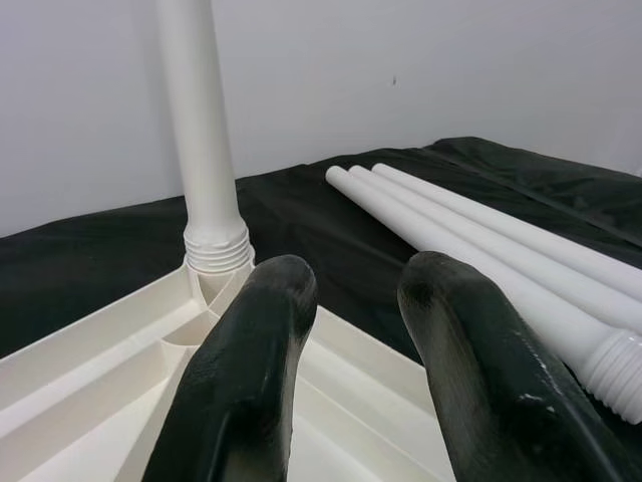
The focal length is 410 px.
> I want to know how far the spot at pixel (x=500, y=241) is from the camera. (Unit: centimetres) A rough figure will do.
About 36cm.
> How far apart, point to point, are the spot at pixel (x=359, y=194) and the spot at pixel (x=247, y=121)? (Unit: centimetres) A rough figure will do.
My estimate is 18cm.
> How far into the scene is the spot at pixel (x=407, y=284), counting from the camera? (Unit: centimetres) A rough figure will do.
The spot at pixel (x=407, y=284) sits about 10cm away.
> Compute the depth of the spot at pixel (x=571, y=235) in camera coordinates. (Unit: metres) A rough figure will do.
Close to 0.42m.
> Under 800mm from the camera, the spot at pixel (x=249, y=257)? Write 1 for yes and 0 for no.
1
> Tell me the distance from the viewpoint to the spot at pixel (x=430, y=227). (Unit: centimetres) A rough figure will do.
39cm, roughly.
